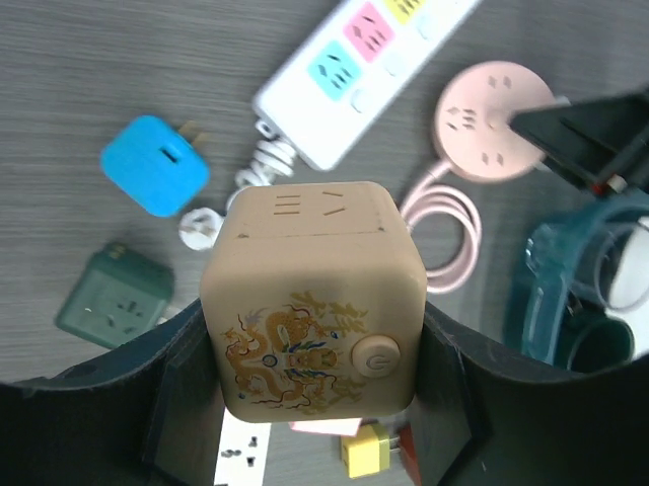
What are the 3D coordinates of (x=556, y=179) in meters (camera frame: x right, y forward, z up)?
(0.254, 0.435, 0.072)

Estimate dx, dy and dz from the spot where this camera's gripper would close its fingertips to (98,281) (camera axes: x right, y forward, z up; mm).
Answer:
(-144, 107, -6)

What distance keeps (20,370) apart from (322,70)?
326mm

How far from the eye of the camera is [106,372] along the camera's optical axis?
0.068m

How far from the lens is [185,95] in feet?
0.992

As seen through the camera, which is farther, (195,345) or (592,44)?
(592,44)

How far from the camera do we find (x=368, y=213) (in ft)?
0.375

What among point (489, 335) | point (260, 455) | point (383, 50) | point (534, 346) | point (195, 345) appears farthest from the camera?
point (489, 335)

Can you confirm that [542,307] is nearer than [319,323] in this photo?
No

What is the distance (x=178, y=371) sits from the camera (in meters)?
0.077

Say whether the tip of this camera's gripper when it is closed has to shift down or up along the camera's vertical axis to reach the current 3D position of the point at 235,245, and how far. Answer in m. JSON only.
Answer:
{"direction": "up", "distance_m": 0.018}

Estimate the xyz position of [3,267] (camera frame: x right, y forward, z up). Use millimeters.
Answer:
(-234, 286, -16)

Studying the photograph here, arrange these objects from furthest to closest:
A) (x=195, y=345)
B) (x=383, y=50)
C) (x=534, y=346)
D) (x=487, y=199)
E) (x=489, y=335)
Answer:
(x=489, y=335) → (x=487, y=199) → (x=534, y=346) → (x=383, y=50) → (x=195, y=345)

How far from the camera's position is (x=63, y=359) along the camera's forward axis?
310 millimetres

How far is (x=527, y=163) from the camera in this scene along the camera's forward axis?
366mm

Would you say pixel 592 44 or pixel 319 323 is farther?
pixel 592 44

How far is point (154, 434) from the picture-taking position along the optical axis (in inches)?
2.66

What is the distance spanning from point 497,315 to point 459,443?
0.410 metres

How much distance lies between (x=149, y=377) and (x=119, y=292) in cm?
22.2

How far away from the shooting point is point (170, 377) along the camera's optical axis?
74 millimetres

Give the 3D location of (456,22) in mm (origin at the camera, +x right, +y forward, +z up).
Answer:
(110, 332, 187)

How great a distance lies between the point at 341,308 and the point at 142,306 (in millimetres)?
217

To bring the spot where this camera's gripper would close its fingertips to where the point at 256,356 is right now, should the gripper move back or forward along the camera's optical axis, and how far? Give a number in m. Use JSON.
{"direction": "back", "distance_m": 0.050}

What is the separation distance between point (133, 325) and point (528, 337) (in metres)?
0.342

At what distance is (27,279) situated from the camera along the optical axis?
0.292 meters

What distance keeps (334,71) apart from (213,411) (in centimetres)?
27.1

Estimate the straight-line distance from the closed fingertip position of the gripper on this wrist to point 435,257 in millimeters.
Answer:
279
